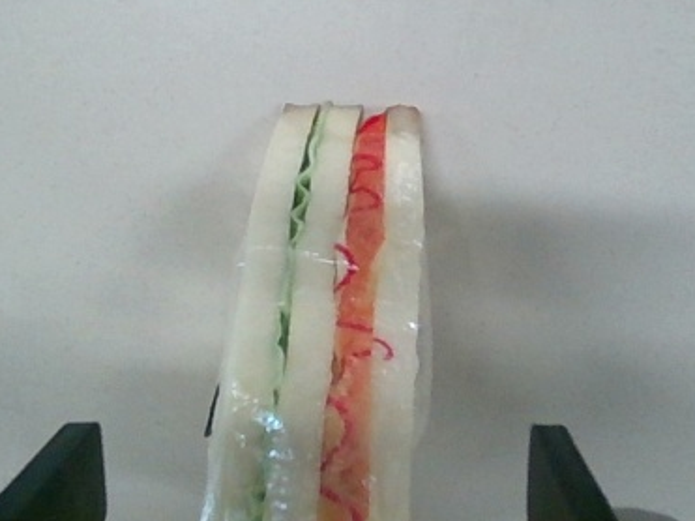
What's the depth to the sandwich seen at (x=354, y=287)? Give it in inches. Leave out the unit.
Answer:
8.0
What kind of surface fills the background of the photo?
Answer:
A plain, off-white surface
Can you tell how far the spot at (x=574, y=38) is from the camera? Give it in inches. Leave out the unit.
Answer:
9.2
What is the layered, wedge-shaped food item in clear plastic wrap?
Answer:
A sandwich
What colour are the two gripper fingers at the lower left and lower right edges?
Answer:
The gripper fingers are black.
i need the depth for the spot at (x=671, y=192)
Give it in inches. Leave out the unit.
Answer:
9.7
